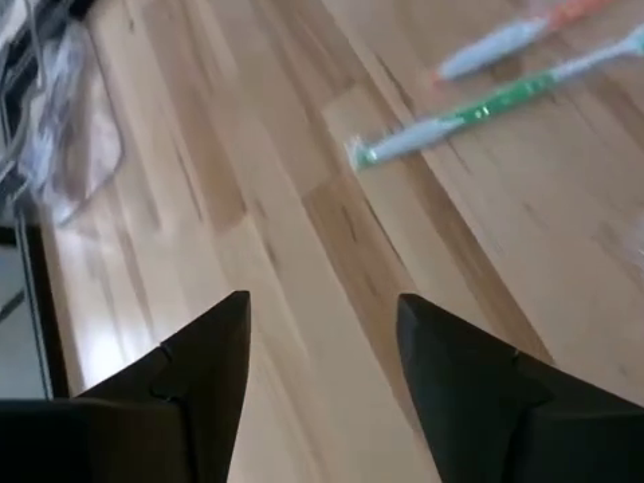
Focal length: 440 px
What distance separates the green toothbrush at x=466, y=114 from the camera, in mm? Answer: 270mm
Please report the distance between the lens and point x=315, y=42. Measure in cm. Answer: 34cm
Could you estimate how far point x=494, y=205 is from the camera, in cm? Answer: 26cm
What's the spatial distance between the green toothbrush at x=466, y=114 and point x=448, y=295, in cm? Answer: 11cm
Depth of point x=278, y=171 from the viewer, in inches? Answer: 13in
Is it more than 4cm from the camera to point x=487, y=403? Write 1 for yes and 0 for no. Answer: 1
